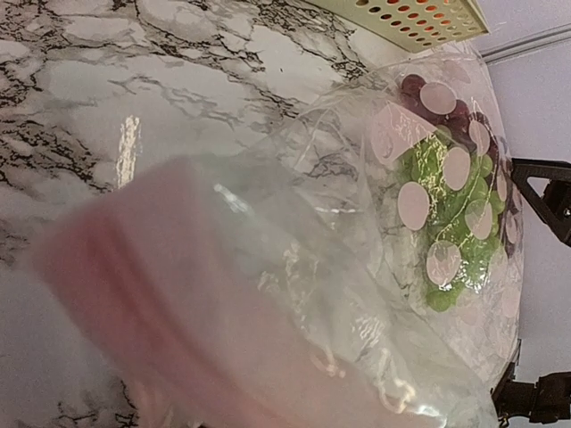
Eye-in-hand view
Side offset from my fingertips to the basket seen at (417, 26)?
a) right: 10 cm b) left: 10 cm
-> a)
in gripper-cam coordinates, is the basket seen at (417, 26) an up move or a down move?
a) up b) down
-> a)
